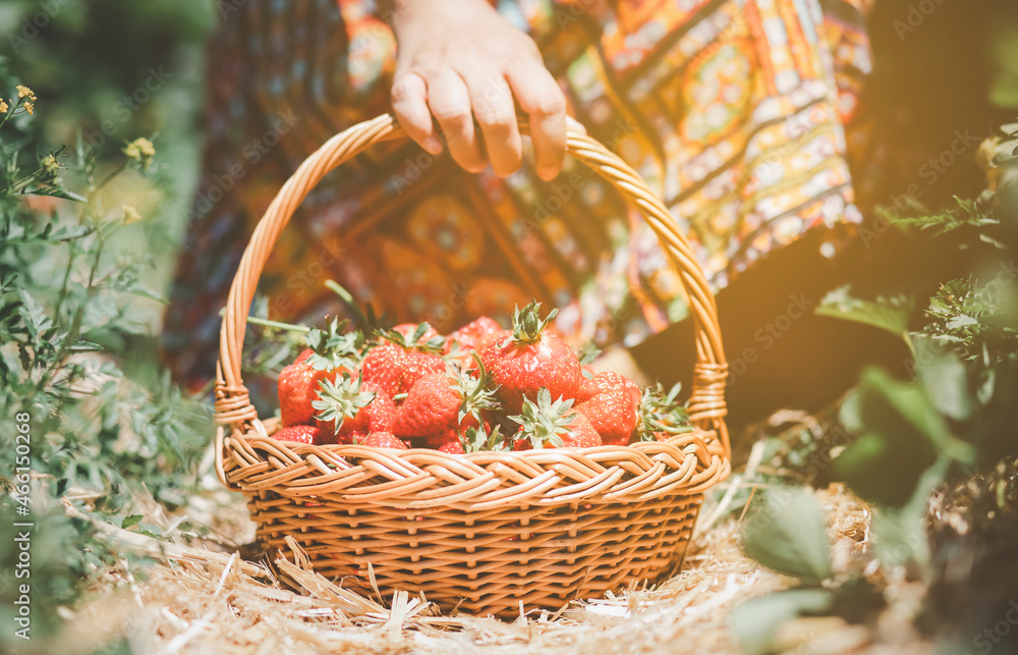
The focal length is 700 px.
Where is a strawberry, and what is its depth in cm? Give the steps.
Pixel: (531, 362)
Endpoints: (525, 307), (535, 397)
Size in pixels = √((535 − 525)² + (397 − 307)²) = 91 px
Actual size ≈ 5.0 cm
Distance = focal length × actual size ÷ size in pixels = 700 × 5.0 ÷ 91 = 38.5 cm
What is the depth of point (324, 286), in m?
0.565
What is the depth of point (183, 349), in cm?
58.1
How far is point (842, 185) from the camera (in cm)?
48.5
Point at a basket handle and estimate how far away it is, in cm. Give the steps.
Pixel: (391, 130)
Endpoints: (240, 261), (704, 281)
Size in pixels = √((704 − 240)² + (281 − 261)²) = 464 px
Actual size ≈ 27.3 cm
Distance = focal length × actual size ÷ size in pixels = 700 × 27.3 ÷ 464 = 41.2 cm
